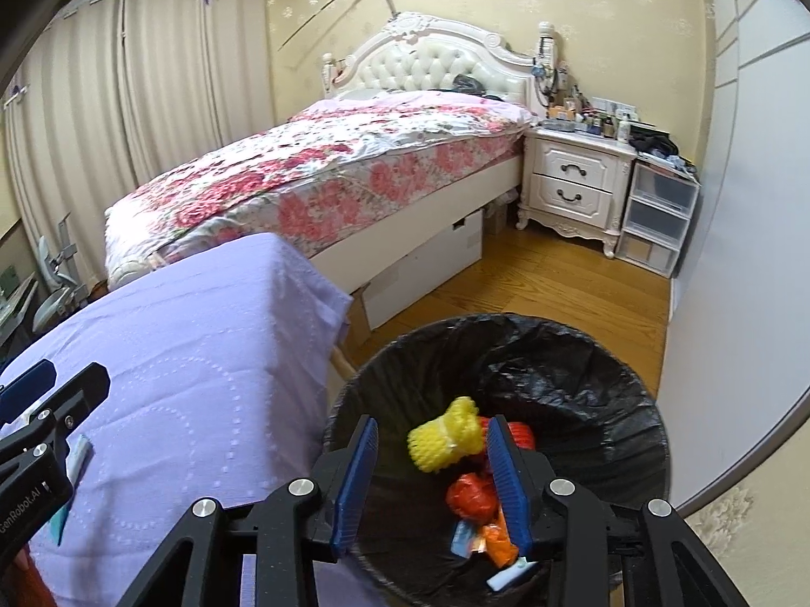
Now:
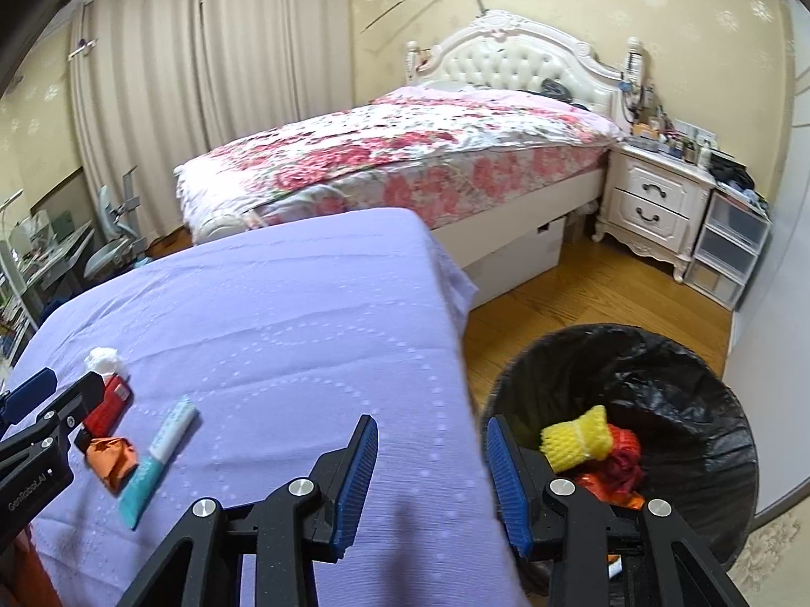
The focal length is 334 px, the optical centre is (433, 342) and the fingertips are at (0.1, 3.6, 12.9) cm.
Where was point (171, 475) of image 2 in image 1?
[77, 498]
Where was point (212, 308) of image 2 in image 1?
[107, 354]
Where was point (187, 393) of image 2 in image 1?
[85, 431]
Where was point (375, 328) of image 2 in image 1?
[205, 357]
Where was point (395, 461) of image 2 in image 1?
[200, 474]
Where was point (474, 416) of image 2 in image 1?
[279, 429]
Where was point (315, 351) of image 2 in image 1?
[164, 383]
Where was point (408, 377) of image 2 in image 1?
[219, 399]
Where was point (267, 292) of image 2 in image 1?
[143, 335]
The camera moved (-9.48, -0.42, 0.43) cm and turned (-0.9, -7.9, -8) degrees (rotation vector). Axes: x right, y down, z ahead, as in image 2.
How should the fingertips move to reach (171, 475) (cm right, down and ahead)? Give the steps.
Same point in image 1: (77, 498)
Lens distortion: too large to triangulate
Depth ≈ 13.7 cm
Right of the camera ≈ -15.2 cm
Down from the camera ≈ 7.8 cm
Offset = (right, down, depth) - fingertips = (-15.2, 7.8, 13.7) - (0.1, 3.6, 12.9) = (-15.3, 4.2, 0.8) cm
If I closed now, would that point be between the fingertips? no
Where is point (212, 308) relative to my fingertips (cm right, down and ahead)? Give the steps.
Same point in image 1: (107, 354)
Lens distortion: too large to triangulate
Depth ≈ 24.8 cm
Right of the camera ≈ -19.7 cm
Down from the camera ≈ -3.0 cm
Offset = (right, down, depth) - fingertips = (-19.7, -3.0, 24.8) - (0.1, 3.6, 12.9) = (-19.8, -6.6, 11.9) cm
If I closed now, would that point be between the fingertips? no
